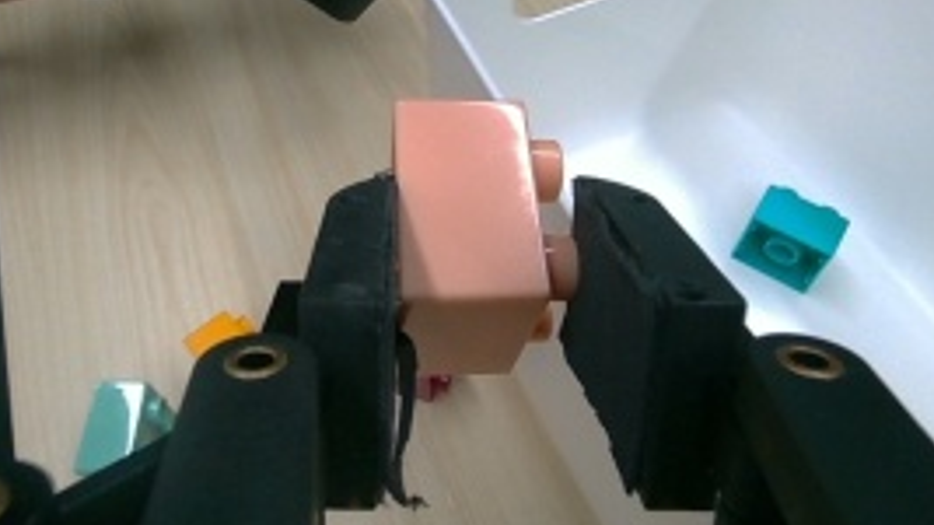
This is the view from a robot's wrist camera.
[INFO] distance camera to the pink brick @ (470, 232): 99mm
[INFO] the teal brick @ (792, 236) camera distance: 284mm
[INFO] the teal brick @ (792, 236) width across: 29mm
